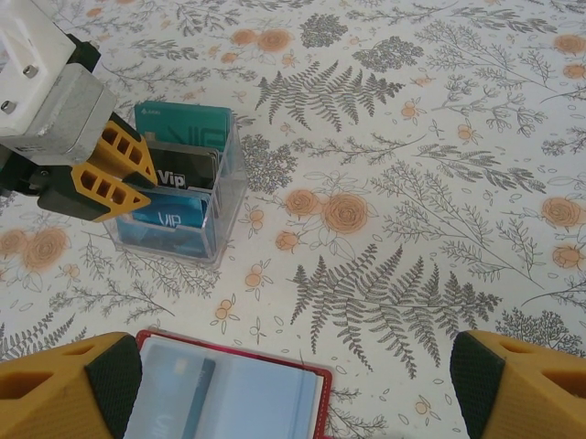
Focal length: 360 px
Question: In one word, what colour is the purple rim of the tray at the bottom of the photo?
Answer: Red

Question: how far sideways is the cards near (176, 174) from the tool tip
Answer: left by 10.0cm

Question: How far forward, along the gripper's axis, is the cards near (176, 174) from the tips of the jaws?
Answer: around 22.1cm

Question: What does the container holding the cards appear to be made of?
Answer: It appears to be made of clear plastic.

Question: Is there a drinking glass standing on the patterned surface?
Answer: No, there is no drinking glass in view.

